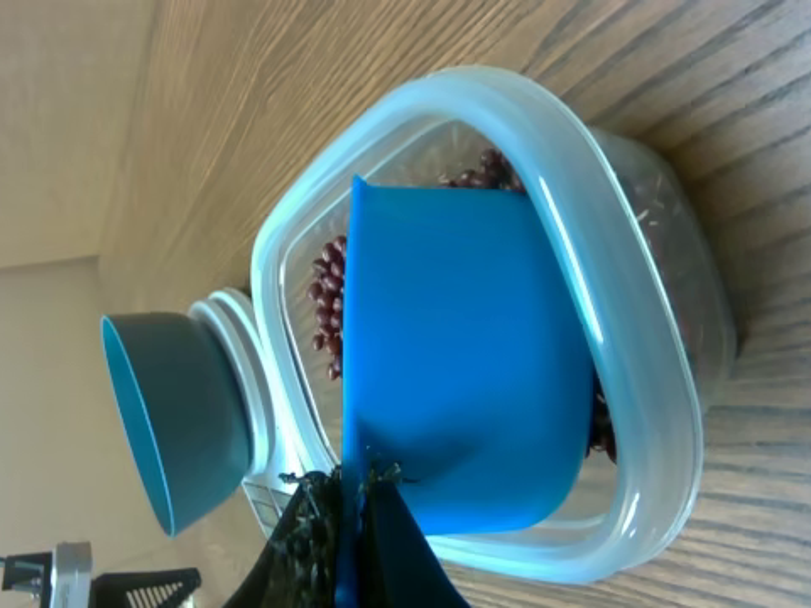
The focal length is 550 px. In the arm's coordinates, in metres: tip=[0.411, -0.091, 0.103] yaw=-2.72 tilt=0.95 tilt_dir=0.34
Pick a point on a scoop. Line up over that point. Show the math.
Scoop: at (460, 355)
Where the gripper would land: (424, 471)
Error right in the picture ≈ -0.002 m
Error up in the picture ≈ 0.021 m
Picture right, in the arm's axes = (cos(yaw), sin(yaw)) = (cos(-2.72), sin(-2.72)) = (-0.912, -0.409)
Picture up, in the arm's axes = (-sin(yaw), cos(yaw)) = (0.409, -0.912)
Move = error right × picture right + error up × picture up = -0.002 × (-0.912, -0.409) + 0.021 × (0.409, -0.912) = (0.010, -0.018) m
New position = tip + move = (0.411, -0.091) + (0.010, -0.018) = (0.421, -0.109) m
Length of the move = √(0.010² + (-0.018)²) = 0.021 m
Already lined up (within 0.02 m)? 0.021 ≥ 0.02, so no
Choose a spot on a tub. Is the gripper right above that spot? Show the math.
Tub: at (637, 338)
Where the gripper would land: (424, 471)
Error right in the picture ≈ 0.022 m
Error up in the picture ≈ 0.029 m
Picture right, in the arm's axes = (cos(yaw), sin(yaw)) = (cos(-2.72), sin(-2.72)) = (-0.912, -0.409)
Picture up, in the arm's axes = (-sin(yaw), cos(yaw)) = (0.409, -0.912)
Move = error right × picture right + error up × picture up = 0.022 × (-0.912, -0.409) + 0.029 × (0.409, -0.912) = (-0.008, -0.035) m
New position = tip + move = (0.411, -0.091) + (-0.008, -0.035) = (0.403, -0.126) m
Length of the move = √((-0.008)² + (-0.035)²) = 0.036 m
Lined up (within 0.02 m)? 0.036 ≥ 0.02, so no
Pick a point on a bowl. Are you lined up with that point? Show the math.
Bowl: at (173, 423)
Where the gripper would land: (424, 471)
Error right in the picture ≈ -0.238 m
Error up in the picture ≈ -0.122 m (measured parallel to the ground, though from here the point appears above the landing spot)
Picture right, in the arm's axes = (cos(yaw), sin(yaw)) = (cos(-2.72), sin(-2.72)) = (-0.912, -0.409)
Picture up, in the arm's axes = (-sin(yaw), cos(yaw)) = (0.409, -0.912)
Move = error right × picture right + error up × picture up = -0.238 × (-0.912, -0.409) + (-0.122) × (0.409, -0.912) = (0.167, 0.209) m
New position = tip + move = (0.411, -0.091) + (0.167, 0.209) = (0.578, 0.118) m
Length of the move = √(0.167² + 0.209²) = 0.268 m
Lined up (within 0.02 m)? 0.268 ≥ 0.02, so no
